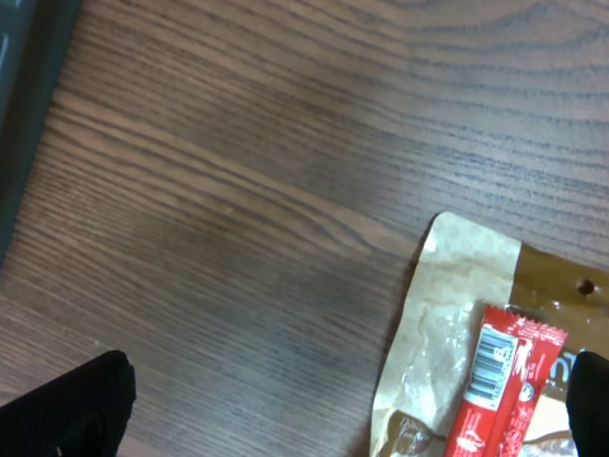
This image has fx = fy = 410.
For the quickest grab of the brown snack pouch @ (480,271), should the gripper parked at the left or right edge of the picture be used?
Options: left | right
right

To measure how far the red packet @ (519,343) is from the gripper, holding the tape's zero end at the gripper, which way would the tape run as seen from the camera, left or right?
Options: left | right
right

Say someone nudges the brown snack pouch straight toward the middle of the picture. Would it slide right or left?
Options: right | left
left

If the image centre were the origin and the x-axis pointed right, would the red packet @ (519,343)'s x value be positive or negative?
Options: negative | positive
positive

